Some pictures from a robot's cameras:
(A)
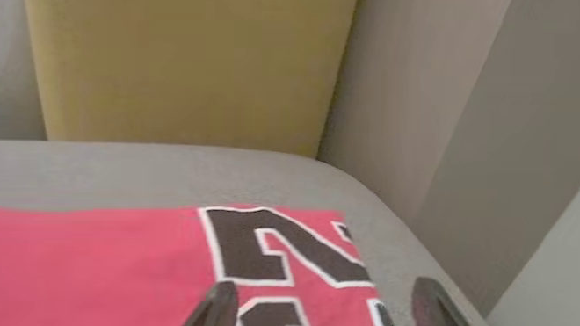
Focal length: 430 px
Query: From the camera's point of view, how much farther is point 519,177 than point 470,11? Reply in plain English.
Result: Subtracting the depth of point 470,11 from that of point 519,177 gives 0.069 metres.
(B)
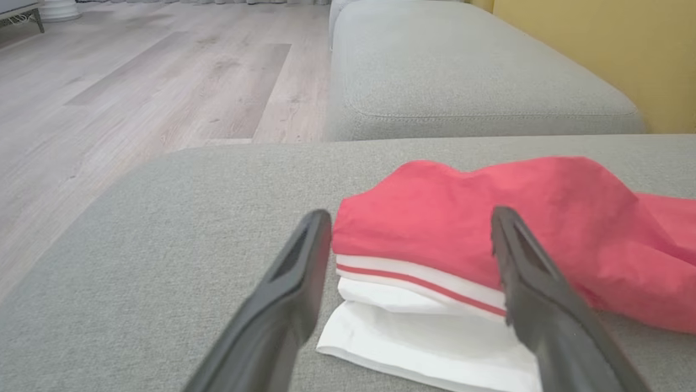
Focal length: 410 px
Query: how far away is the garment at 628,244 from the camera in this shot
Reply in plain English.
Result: Judging by eye, the garment at 628,244 is 0.230 metres from the camera.
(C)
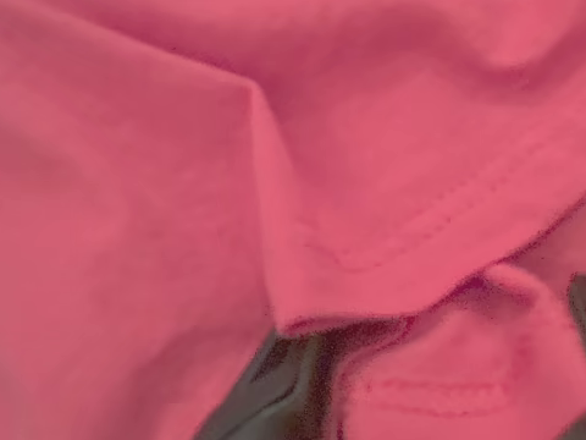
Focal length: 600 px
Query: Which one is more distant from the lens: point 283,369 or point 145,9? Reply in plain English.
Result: Comparing point 145,9 and point 283,369, the more distant object is point 145,9.
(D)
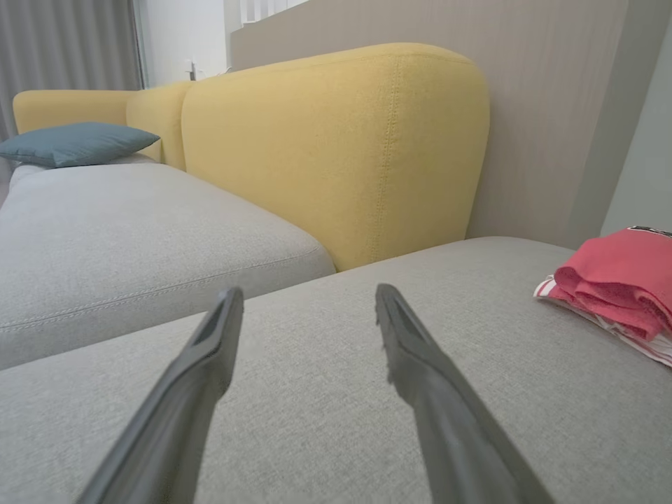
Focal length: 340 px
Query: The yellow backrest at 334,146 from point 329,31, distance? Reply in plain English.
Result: The vector from the yellow backrest at 334,146 to point 329,31 has a length of 0.632 metres.
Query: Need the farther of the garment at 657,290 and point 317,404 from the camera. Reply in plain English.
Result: Comparing the garment at 657,290 with point 317,404, the object at greater depth is the garment at 657,290.
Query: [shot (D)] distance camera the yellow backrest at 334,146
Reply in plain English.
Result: The depth of the yellow backrest at 334,146 is 0.641 metres.
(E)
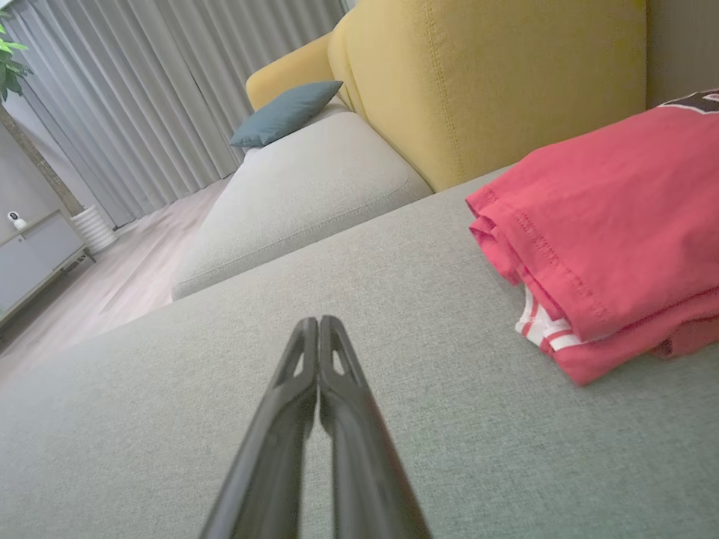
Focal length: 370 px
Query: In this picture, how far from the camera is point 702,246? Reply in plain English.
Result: The distance from the camera to point 702,246 is 0.194 metres.
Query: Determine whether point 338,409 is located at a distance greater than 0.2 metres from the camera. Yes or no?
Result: No.
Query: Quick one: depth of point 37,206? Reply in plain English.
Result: From the viewpoint of this photo, point 37,206 is 2.827 metres away.
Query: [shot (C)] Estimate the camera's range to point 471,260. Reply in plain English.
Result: Point 471,260 is at a depth of 0.090 metres.
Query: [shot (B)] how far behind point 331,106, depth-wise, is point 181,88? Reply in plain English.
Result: Relative to the camera, point 181,88 is deeper than point 331,106 by 0.978 metres.
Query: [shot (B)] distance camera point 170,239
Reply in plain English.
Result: Looking through the camera, point 170,239 is about 0.350 metres away.
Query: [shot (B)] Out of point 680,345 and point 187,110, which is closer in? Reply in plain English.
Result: Comparing point 680,345 and point 187,110, the smaller distance from the camera belongs to point 680,345.
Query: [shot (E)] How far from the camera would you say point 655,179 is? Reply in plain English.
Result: From the lens, point 655,179 is about 0.219 metres away.
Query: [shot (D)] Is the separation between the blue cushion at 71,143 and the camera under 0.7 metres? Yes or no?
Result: No.
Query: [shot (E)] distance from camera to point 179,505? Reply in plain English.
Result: The camera sees point 179,505 at a depth of 0.220 metres.
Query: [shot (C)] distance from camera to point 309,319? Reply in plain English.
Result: Along the camera's viewing axis, point 309,319 is 0.087 metres out.
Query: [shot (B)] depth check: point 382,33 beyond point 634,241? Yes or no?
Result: Yes.
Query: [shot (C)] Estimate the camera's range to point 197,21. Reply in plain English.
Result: Point 197,21 has a depth from the camera of 0.113 metres.
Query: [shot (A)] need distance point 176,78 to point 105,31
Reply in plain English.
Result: distance from point 176,78 to point 105,31 is roughly 0.068 metres
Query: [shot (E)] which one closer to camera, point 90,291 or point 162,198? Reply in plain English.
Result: Comparing point 90,291 with point 162,198, the nearer to the camera is point 90,291.
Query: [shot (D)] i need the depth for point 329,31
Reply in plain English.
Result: The estimated depth of point 329,31 from the camera is 1.057 metres.
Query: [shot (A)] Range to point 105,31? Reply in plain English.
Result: The distance between the lens and point 105,31 is 0.411 metres.
